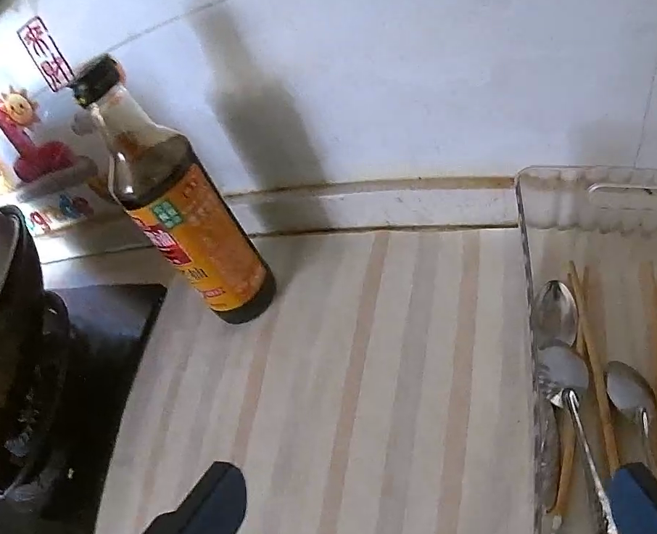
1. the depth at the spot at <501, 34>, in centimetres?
23.0 centimetres.
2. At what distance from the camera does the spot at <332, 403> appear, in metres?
0.306 metres.
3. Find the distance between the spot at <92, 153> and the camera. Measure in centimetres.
41.1 centimetres.
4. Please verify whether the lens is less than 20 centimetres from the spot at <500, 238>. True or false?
False.
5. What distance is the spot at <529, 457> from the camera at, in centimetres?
23.6 centimetres.
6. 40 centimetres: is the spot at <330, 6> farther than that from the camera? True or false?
False.
